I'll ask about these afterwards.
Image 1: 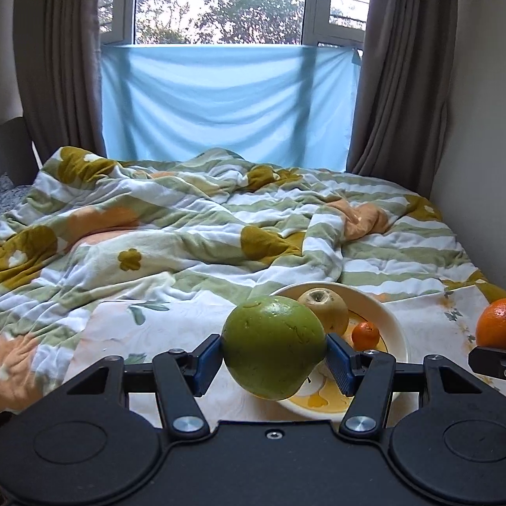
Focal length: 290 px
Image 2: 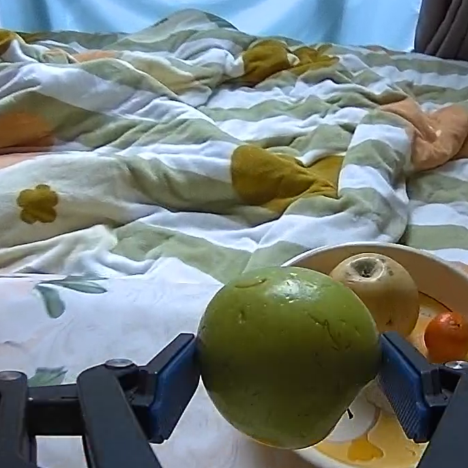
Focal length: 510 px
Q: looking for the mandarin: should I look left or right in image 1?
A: Right.
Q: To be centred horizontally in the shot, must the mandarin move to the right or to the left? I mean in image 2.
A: Left.
